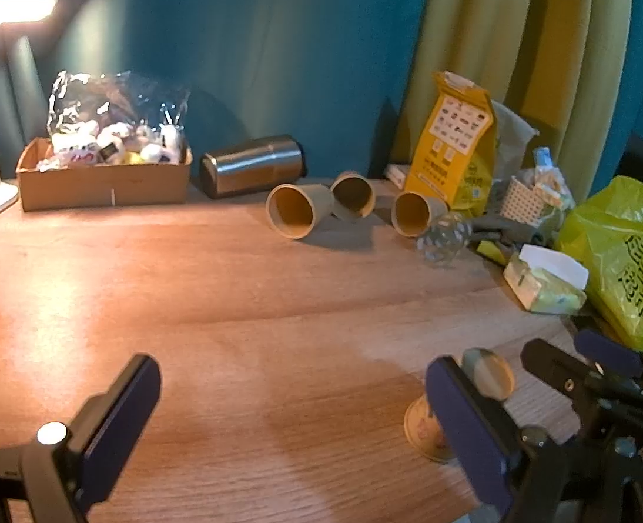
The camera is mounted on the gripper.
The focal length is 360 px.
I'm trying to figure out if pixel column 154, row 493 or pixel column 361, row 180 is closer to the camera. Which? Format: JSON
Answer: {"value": "pixel column 154, row 493"}
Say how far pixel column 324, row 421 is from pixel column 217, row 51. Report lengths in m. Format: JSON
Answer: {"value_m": 0.535}
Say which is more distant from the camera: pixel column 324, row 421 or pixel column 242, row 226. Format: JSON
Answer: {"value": "pixel column 242, row 226"}
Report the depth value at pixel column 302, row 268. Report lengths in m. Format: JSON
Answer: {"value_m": 0.438}
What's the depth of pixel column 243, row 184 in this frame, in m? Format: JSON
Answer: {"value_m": 0.530}
